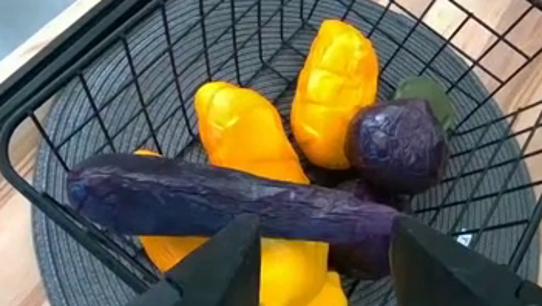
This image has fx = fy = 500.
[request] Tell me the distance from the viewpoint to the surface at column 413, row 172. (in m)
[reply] 0.287
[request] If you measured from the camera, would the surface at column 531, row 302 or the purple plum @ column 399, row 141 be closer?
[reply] surface at column 531, row 302
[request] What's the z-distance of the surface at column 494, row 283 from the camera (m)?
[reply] 0.072
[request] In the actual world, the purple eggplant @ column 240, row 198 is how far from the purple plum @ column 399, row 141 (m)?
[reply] 0.102
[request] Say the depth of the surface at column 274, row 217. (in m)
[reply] 0.243
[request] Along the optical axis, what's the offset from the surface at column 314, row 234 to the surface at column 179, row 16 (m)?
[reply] 0.153
